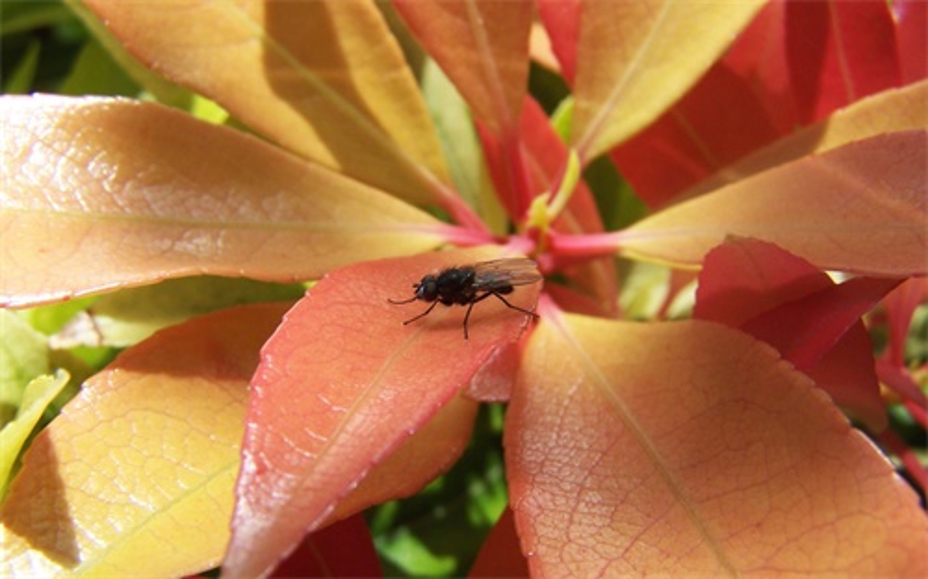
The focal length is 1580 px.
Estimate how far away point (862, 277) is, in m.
0.109
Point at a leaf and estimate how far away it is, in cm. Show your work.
Pixel: (164, 308)
Endpoints: (52, 336), (299, 284)
Span in the image = √((299 - 52)² + (336 - 284)²) = 252 px
Physical span ≈ 2.0 cm
Distance from the camera = focal length · physical span / span in the image = 1580 · 2.0 / 252 = 12.5 cm
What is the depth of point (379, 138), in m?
0.124
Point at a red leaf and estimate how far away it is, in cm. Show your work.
Pixel: (548, 179)
Endpoints: (522, 108), (615, 312)
Span in the image = √((615 - 522)² + (312 - 108)²) = 224 px
Physical span ≈ 1.9 cm
Distance from the camera = focal length · physical span / span in the image = 1580 · 1.9 / 224 = 13.4 cm
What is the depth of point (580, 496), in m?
0.102
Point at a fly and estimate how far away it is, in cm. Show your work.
Pixel: (474, 286)
Endpoints: (388, 301), (539, 273)
Span in the image = √((539 - 388)² + (301 - 273)²) = 154 px
Physical span ≈ 1.1 cm
Distance from the camera = focal length · physical span / span in the image = 1580 · 1.1 / 154 = 11.3 cm
